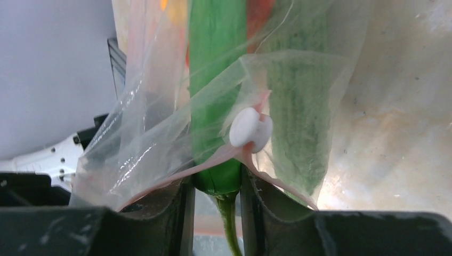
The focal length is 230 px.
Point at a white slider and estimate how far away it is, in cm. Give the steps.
Position in the image: (250, 130)
Edge pixels: (243, 145), (259, 113)
Span in pixels = √((259 − 243)² + (145 − 113)²) = 36 px
Real span ≈ 1.7 cm
Depth = focal length × real span ÷ span in pixels = 230 × 1.7 ÷ 36 = 10.9 cm
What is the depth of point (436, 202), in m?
0.159
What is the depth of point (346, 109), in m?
0.184
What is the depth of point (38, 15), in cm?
47.2
